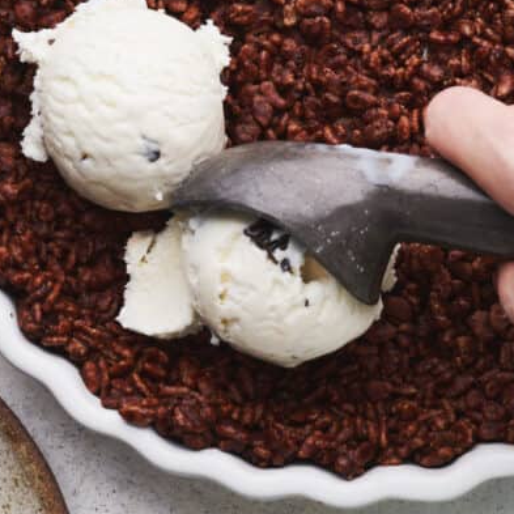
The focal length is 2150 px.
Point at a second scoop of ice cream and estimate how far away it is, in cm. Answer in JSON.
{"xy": [239, 288], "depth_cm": 59.8}
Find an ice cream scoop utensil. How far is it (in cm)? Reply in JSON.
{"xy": [359, 204], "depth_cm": 58.4}
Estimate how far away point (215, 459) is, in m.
0.622
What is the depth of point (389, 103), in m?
0.622
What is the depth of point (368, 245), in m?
0.590
